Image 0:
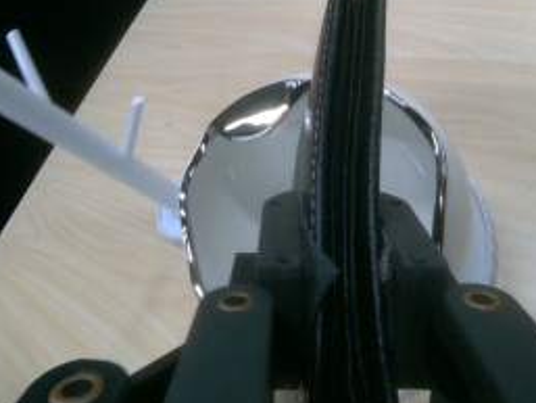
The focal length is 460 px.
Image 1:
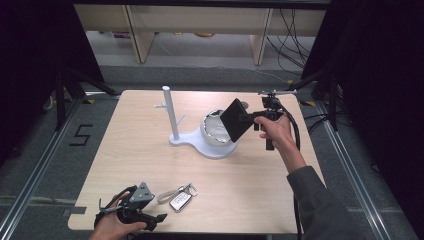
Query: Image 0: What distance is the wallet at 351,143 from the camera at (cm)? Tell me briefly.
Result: Around 8.8 cm.
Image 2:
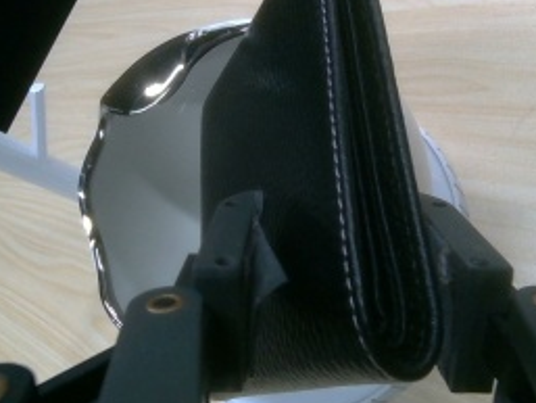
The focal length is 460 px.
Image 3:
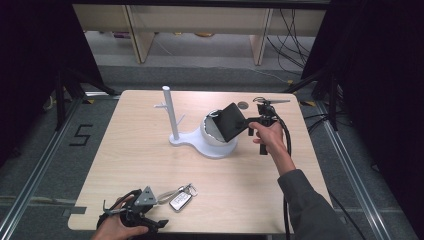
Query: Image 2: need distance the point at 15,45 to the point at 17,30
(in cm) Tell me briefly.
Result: Around 2.0 cm, point to point.
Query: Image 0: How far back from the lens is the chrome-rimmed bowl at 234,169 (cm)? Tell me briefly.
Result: Estimated at 23.2 cm.
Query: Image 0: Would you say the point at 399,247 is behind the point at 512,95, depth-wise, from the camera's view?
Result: no
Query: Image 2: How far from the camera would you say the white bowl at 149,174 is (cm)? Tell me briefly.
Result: Roughly 20.5 cm from the viewpoint.
